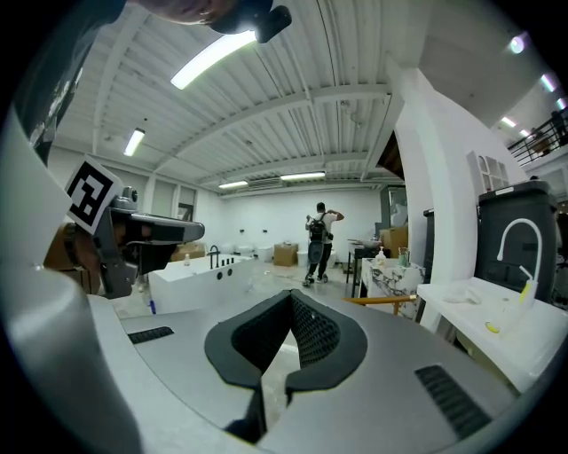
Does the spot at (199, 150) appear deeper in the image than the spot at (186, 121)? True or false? True
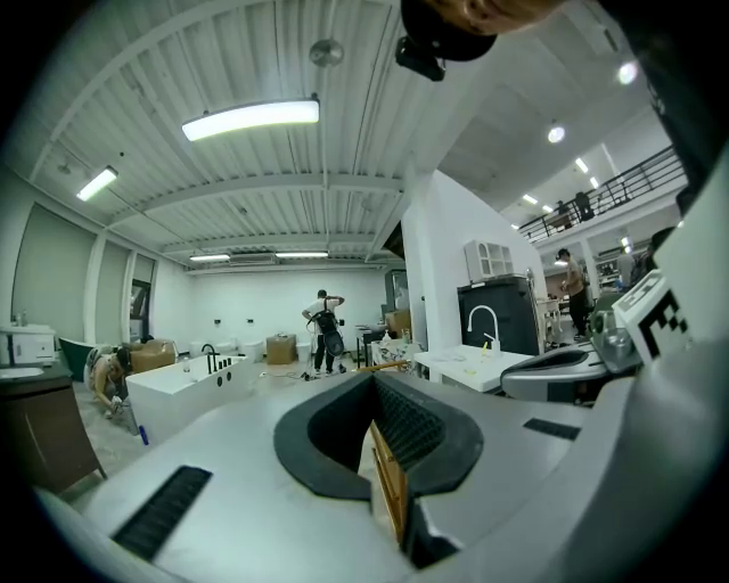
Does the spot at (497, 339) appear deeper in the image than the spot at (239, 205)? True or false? False
